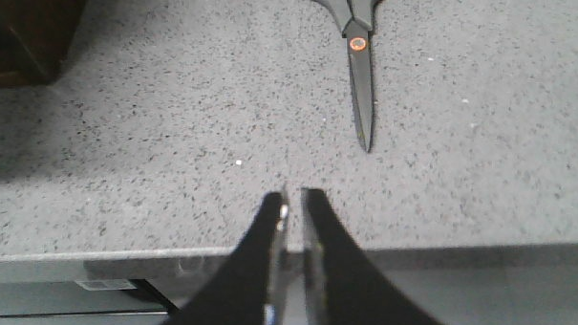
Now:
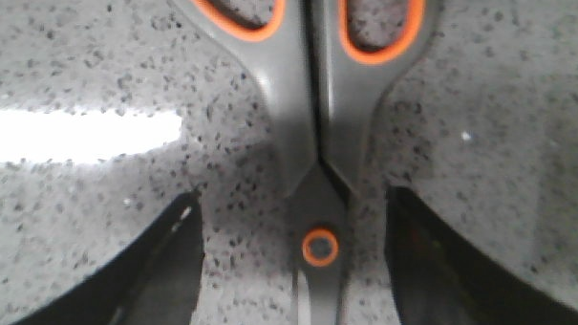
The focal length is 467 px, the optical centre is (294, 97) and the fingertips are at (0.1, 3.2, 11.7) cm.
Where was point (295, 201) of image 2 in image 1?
[345, 30]
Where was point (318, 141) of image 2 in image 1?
[352, 15]
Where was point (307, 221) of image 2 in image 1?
[351, 35]
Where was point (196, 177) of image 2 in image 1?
[304, 38]
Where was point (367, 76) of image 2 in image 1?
out of view
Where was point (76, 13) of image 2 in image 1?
out of view
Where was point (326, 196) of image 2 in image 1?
[358, 26]
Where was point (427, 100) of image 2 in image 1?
[396, 8]
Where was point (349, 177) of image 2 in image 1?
[366, 23]
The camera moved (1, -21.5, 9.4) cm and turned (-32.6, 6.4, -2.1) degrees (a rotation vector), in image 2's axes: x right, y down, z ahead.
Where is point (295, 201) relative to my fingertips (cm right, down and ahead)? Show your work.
Same point in image 1: (345, 30)
Lens distortion: small
With the camera's turn undone = (345, 30) rotated by (32.6, -6.4, 2.1) degrees = (308, -302)
Shift in y = -302 - 201 = -503 px
Pixels from centre = -302 - 97 = -399 px
Depth = (focal length * move down - pixels from centre * move ahead) / shift = (467 * (-21.5) - (-399) * 9.4) / (-503) = (-10040.5 - (-3750.6)) / (-503) = -6289.9 / (-503) = 12.5 cm
Right of the camera = (x - centre x) * depth / focal length = (295 - 294) * 12.5 / 467 = 0.0 cm
Down from the camera = (y - centre y) * depth / focal length = (201 - 97) * 12.5 / 467 = 2.8 cm
Offset = (right, down, depth) - fingertips = (0.0, 2.8, 12.5) - (0.1, 3.2, 11.7) = (-0.1, -0.4, 0.8) cm
Is that point where the fingertips would close? maybe
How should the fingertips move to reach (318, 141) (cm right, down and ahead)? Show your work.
Same point in image 1: (352, 15)
Lens distortion: small
With the camera's turn undone = (352, 15) rotated by (32.6, -6.4, 2.1) degrees = (318, -327)
Shift in y = -327 - 141 = -468 px
Pixels from centre = -327 - 97 = -424 px
Depth = (focal length * move down - pixels from centre * move ahead) / shift = (467 * (-21.5) - (-424) * 9.4) / (-468) = (-10040.5 - (-3985.6)) / (-468) = -6054.9 / (-468) = 12.9 cm
Right of the camera = (x - centre x) * depth / focal length = (318 - 294) * 12.9 / 467 = 0.7 cm
Down from the camera = (y - centre y) * depth / focal length = (141 - 97) * 12.9 / 467 = 1.2 cm
Offset = (right, down, depth) - fingertips = (0.7, 1.2, 12.9) - (0.1, 3.2, 11.7) = (0.6, -2.0, 1.2) cm
Is that point where the fingertips would close? no
